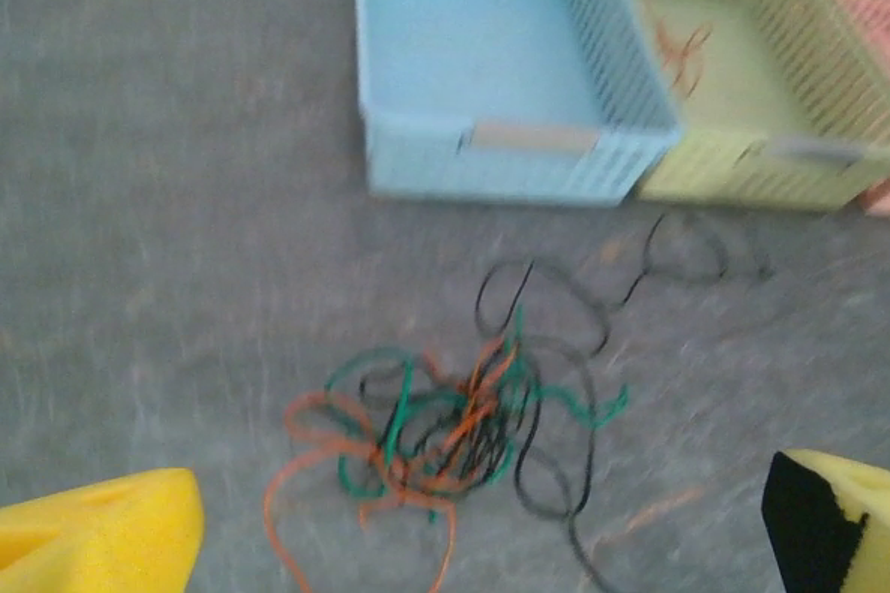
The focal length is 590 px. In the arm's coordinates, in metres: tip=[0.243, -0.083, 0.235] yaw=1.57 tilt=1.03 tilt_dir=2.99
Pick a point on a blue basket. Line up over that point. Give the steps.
Blue basket: at (512, 86)
Going straight down, the gripper lands at: (371, 583)
Gap right in the picture ≈ 0.085 m
Gap up in the picture ≈ 0.369 m
Picture right, in the arm's axes = (cos(yaw), sin(yaw)) = (cos(1.57), sin(1.57)) = (0.001, 1.000)
Picture up, in the arm's axes = (-sin(yaw), cos(yaw)) = (-1.000, 0.001)
Move = gap right × picture right + gap up × picture up = 0.085 × (0.001, 1.000) + 0.369 × (-1.000, 0.001) = (-0.369, 0.085) m
Goal = tip + move = (0.243, -0.083) + (-0.369, 0.085) = (-0.126, 0.002) m
Distance to move = √((-0.369)² + 0.085²) = 0.379 m
Lined up before moving (within 0.02 m)? 0.379 ≥ 0.02, so no
